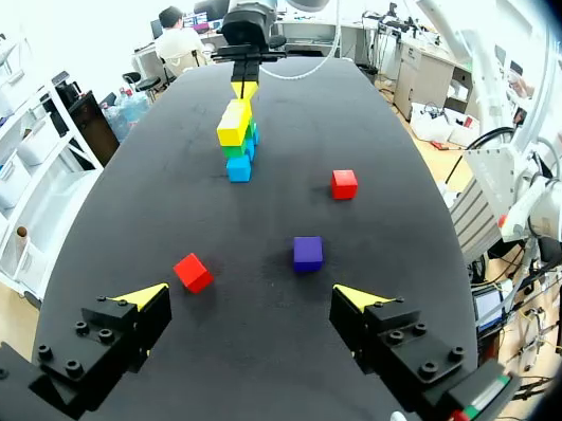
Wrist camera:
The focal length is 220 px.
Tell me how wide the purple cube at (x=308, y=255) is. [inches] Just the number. 1.2
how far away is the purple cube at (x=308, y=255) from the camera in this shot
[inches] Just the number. 9.0
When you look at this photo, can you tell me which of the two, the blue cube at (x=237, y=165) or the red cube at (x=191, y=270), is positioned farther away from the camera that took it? blue cube
